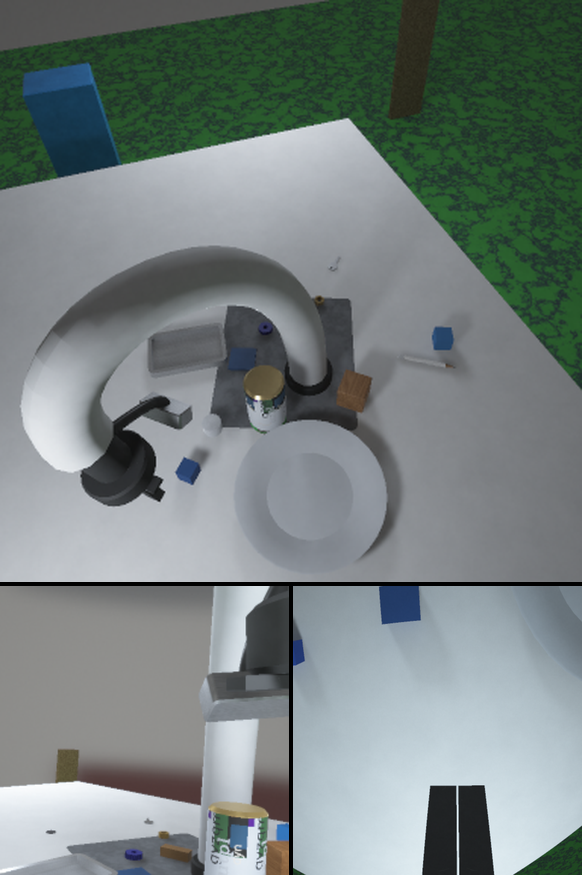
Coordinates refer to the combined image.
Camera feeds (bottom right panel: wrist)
**Which one is farther, camera-wise: pixel (548, 693) or the block at (399, 604)?
Options: pixel (548, 693) | the block at (399, 604)**
pixel (548, 693)

**Estimate the distance between the camera and pixel (515, 740).
Options: 0.248 m | 0.420 m**
0.248 m

**For this photo, is pixel (392, 597) or pixel (579, 792) closer to the camera?
Options: pixel (392, 597) | pixel (579, 792)**
pixel (392, 597)

**Which is at a greater distance from the camera, pixel (312, 833) or pixel (510, 712)?
Options: pixel (510, 712) | pixel (312, 833)**
pixel (312, 833)

